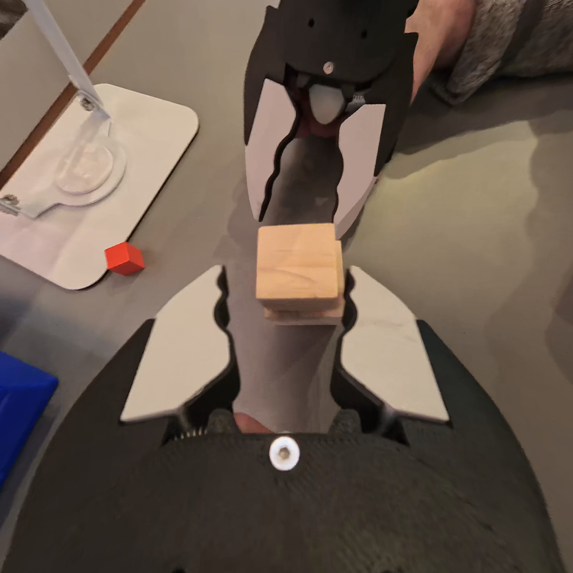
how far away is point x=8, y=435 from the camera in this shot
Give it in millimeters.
161 mm
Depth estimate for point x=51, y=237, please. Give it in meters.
0.24 m
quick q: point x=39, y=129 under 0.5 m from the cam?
Yep
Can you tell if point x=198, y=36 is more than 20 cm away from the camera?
Yep
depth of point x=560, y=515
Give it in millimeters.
150 mm
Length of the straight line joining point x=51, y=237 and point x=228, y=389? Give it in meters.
0.28 m
